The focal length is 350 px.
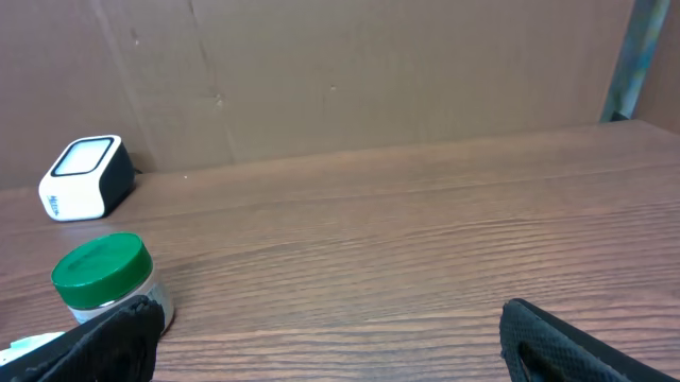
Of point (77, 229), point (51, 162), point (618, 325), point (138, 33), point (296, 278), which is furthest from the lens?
point (51, 162)

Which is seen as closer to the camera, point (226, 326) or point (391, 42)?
point (226, 326)

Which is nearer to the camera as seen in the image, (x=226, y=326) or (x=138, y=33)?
(x=226, y=326)

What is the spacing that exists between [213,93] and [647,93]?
2.436ft

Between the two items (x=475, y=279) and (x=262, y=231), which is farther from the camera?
(x=262, y=231)

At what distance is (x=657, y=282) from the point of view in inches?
11.71

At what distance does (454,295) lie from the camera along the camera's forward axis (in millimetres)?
310

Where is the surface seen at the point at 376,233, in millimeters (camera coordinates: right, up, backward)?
(46, -52, -403)

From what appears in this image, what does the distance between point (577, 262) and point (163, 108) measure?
62.0 centimetres

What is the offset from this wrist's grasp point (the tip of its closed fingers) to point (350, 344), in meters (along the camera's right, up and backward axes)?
(0.011, -0.091, -0.183)

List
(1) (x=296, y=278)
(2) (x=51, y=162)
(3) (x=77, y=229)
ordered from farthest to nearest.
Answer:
(2) (x=51, y=162) > (3) (x=77, y=229) > (1) (x=296, y=278)

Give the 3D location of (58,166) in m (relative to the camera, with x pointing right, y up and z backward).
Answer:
(-0.416, 0.035, -0.510)

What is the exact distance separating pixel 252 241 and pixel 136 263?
153 millimetres

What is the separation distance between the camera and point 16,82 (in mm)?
557

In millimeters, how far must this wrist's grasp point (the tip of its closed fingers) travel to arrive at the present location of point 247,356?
223

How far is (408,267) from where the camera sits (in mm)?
347

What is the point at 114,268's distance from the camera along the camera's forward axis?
261 millimetres

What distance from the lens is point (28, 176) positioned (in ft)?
2.095

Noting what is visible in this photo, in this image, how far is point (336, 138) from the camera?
0.616m

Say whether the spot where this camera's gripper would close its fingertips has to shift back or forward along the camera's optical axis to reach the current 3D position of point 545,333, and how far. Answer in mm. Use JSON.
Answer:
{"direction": "back", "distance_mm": 19}

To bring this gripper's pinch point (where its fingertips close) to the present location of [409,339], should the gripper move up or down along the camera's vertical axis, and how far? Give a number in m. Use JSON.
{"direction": "down", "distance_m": 0.086}

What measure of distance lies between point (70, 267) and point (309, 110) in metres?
0.412

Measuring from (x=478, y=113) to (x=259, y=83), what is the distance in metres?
0.379

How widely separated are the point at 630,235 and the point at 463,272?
0.185 meters

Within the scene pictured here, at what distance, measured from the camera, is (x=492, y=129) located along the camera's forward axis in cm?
61.8

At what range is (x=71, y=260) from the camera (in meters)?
0.278

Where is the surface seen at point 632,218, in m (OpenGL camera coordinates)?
(0.326, -0.031, -0.376)
